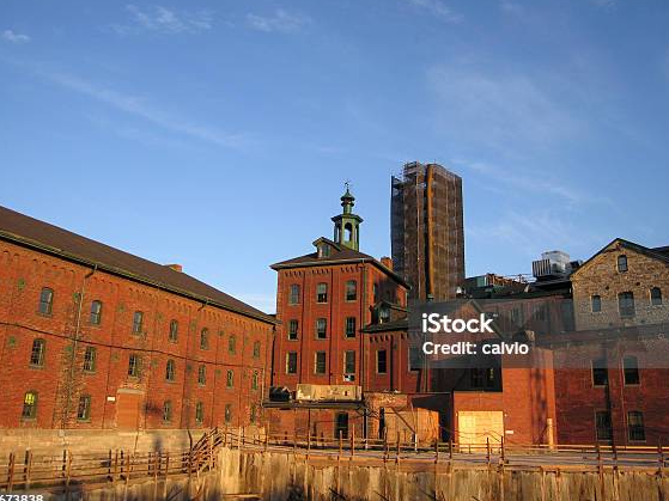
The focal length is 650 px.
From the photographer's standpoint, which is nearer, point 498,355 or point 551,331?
point 498,355

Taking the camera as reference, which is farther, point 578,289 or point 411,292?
point 411,292

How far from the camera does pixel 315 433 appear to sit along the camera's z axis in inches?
1768

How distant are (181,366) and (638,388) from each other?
26.7m

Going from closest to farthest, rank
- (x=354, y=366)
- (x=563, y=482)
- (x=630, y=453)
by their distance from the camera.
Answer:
(x=563, y=482) < (x=630, y=453) < (x=354, y=366)

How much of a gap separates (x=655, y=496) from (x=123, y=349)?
26.2 m

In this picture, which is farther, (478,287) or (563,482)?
(478,287)

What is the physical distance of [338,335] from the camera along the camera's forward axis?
170 ft

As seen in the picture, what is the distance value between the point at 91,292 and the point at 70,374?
14.4 ft

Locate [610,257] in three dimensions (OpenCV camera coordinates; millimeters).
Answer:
(20464, 536, 47610)

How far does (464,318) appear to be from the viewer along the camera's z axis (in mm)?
46082

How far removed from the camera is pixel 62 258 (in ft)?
106

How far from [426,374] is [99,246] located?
23624 millimetres

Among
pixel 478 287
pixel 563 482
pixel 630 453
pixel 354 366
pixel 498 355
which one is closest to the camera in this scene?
pixel 563 482

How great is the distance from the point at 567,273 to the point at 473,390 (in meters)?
26.4

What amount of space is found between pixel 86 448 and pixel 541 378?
2558 cm

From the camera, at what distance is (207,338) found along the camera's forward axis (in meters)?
42.5

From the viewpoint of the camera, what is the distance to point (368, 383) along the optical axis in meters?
49.3

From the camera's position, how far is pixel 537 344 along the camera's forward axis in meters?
40.2

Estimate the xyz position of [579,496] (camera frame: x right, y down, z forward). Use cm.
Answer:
(907, 911, 2390)

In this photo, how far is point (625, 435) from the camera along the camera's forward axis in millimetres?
36254

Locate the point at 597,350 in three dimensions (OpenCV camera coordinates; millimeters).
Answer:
(15658, 5980, 38331)

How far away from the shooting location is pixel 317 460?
2881 cm
